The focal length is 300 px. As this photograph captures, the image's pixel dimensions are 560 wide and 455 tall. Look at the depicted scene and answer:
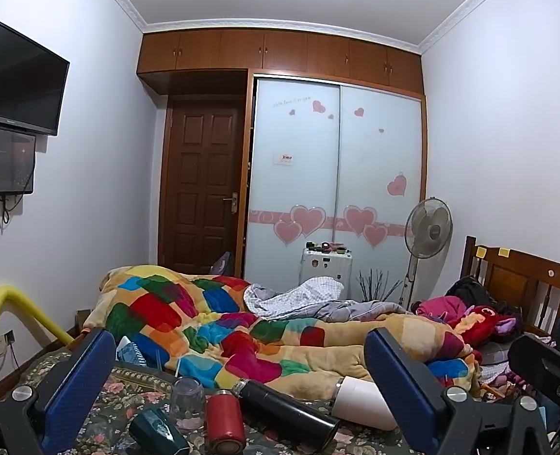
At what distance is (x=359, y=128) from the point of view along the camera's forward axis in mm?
2368

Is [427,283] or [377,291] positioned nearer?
[427,283]

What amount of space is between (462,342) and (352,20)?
2.46 m

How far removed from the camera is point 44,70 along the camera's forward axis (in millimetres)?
982

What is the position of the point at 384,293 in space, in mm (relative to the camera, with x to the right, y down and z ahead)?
(915, 553, 2430)

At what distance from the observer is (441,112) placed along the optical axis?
2082mm

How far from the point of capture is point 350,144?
237.9 centimetres

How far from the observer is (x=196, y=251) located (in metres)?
3.03

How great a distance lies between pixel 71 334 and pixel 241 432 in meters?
1.74

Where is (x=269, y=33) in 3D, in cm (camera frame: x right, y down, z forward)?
(-3.7, -171.9, 223.8)

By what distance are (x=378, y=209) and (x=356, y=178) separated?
314 millimetres

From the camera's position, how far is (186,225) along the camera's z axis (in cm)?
300.3

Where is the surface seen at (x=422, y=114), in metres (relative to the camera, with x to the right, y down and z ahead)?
(1.316, -1.028, 2.357)

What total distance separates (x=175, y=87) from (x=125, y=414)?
2954mm

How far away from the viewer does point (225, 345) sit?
0.90 metres

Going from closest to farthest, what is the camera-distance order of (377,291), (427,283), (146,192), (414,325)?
(414,325) < (427,283) < (377,291) < (146,192)

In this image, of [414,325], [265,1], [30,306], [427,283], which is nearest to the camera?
[414,325]

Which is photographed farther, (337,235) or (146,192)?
(146,192)

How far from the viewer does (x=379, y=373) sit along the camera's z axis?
9.8 centimetres

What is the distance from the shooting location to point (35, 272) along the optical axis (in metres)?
1.18

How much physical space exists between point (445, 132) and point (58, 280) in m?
2.93

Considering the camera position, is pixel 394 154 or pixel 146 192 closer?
pixel 394 154

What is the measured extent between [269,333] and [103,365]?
3.147 ft
